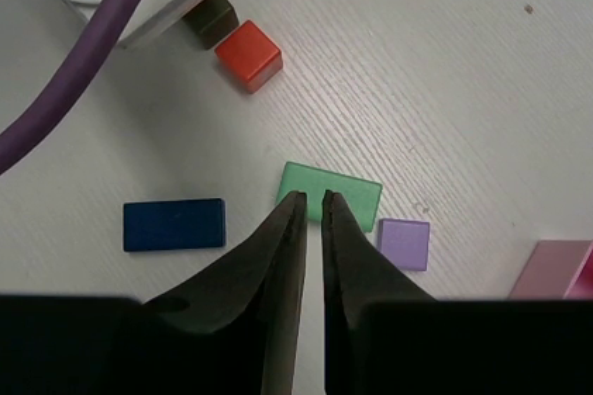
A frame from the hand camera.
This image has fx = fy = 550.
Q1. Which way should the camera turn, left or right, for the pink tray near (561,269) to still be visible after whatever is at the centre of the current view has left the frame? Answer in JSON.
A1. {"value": "right"}

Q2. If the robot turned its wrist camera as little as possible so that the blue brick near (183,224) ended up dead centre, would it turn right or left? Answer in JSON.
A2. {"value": "left"}

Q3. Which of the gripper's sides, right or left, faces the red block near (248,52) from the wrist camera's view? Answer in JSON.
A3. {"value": "left"}

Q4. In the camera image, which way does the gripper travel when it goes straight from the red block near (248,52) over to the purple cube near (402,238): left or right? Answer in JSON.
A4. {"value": "right"}

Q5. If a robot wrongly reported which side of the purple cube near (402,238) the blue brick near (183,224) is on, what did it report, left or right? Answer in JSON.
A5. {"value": "right"}

